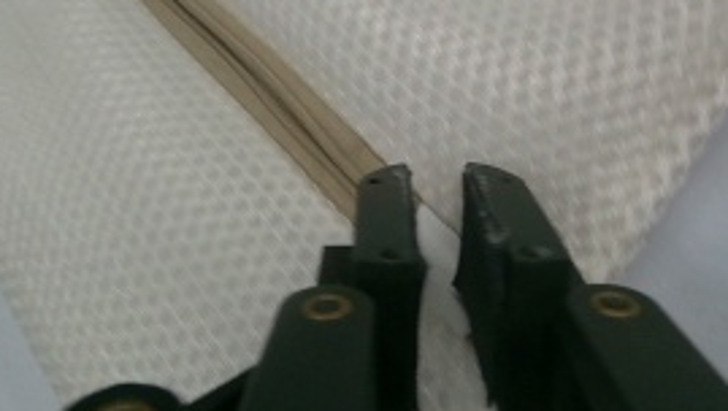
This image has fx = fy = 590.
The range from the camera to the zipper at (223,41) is 14.6 cm.
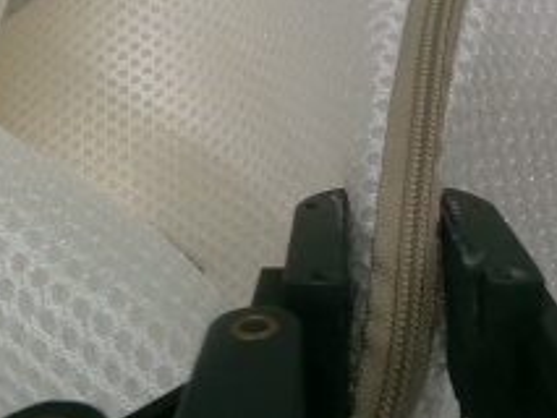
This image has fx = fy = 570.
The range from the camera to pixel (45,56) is 18.9 cm.
